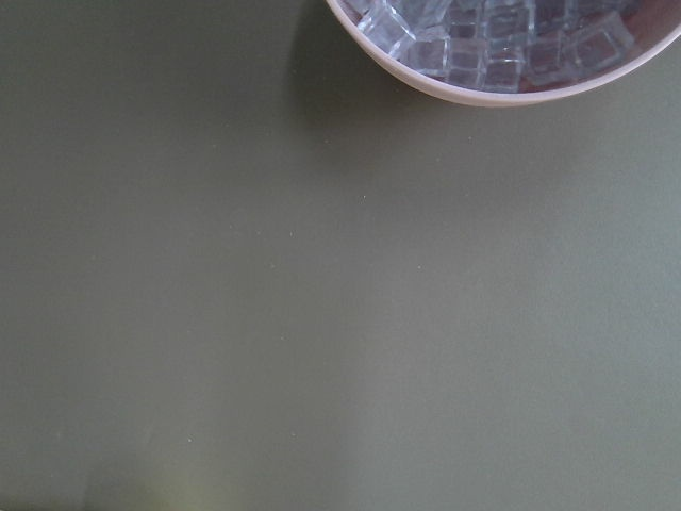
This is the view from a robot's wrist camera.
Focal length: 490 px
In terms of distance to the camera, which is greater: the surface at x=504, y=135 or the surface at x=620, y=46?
the surface at x=504, y=135
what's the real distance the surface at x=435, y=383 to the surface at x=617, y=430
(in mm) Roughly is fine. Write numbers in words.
one hundred seventeen millimetres
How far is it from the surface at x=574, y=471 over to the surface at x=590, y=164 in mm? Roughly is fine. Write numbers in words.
one hundred ninety-four millimetres
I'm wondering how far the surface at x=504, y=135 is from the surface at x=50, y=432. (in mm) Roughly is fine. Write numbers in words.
three hundred sixty-seven millimetres
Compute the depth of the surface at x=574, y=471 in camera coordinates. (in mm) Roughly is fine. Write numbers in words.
three hundred twelve millimetres
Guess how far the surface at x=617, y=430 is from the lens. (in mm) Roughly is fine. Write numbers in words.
three hundred nine millimetres
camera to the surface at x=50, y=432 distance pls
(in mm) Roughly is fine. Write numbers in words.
three hundred forty-two millimetres
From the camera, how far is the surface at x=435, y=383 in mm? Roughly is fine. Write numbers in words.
three hundred eighteen millimetres
